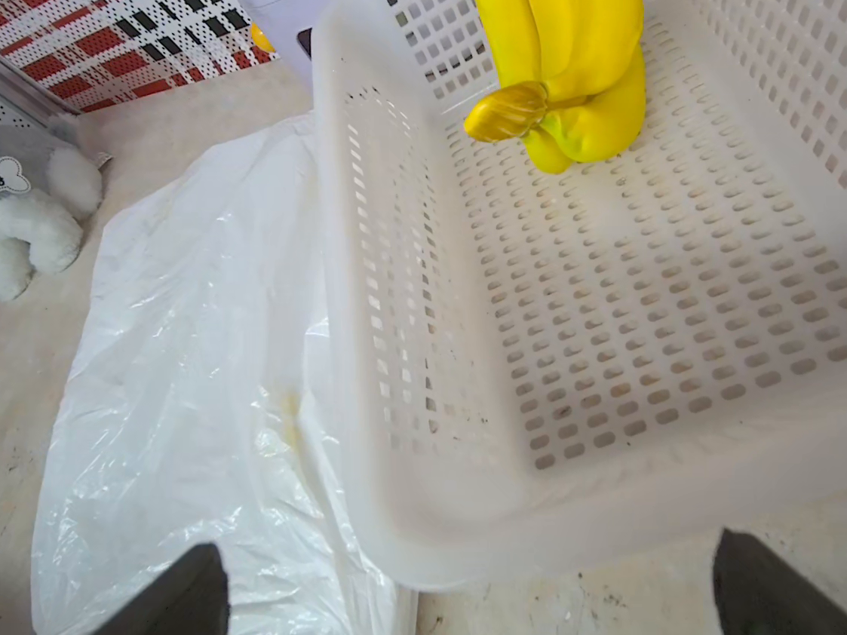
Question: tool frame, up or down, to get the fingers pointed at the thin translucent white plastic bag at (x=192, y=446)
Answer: down

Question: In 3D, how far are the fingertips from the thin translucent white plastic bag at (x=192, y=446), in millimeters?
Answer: 317

